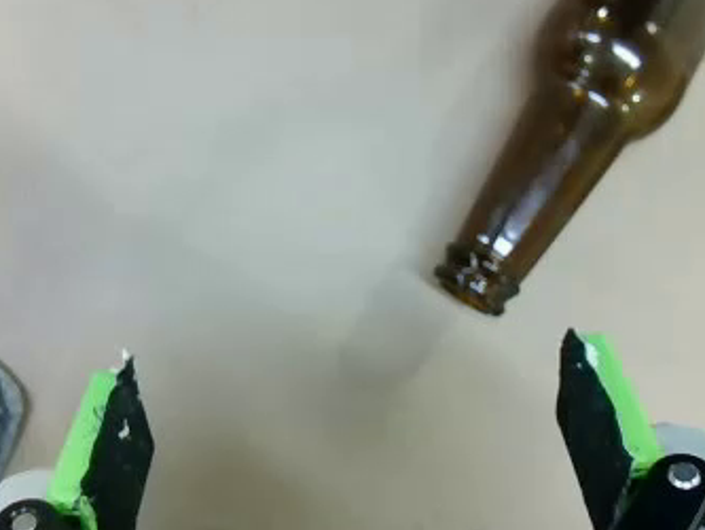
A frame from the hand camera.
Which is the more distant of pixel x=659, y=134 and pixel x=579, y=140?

pixel x=659, y=134

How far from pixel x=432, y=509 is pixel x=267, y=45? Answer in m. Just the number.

0.170

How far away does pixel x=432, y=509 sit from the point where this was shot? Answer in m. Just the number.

0.261

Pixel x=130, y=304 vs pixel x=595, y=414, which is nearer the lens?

pixel x=595, y=414

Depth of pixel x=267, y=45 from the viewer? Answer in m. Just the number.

0.252

